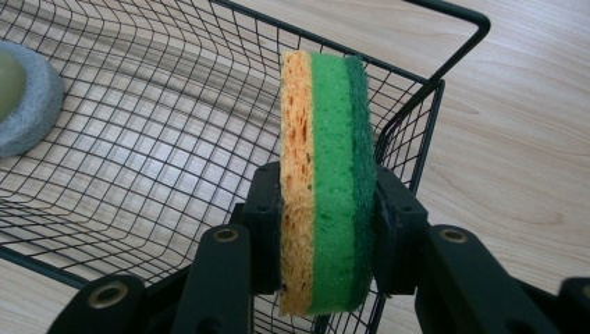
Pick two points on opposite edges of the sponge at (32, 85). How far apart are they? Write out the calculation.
Physical span ≈ 6.6 cm
Edges: (32, 50), (32, 148)
Apparent span = 148 − 50 = 98 px
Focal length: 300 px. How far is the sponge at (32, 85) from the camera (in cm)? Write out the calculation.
Depth = focal length × physical span / apparent span = 300 × 6.6 / 98 = 20.2 cm
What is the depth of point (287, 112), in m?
0.087
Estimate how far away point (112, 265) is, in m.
0.183
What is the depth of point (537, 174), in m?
0.221
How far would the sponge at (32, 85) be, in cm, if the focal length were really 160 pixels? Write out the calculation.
Depth = focal length × physical span / apparent span = 160 × 6.6 / 98 = 10.8 cm
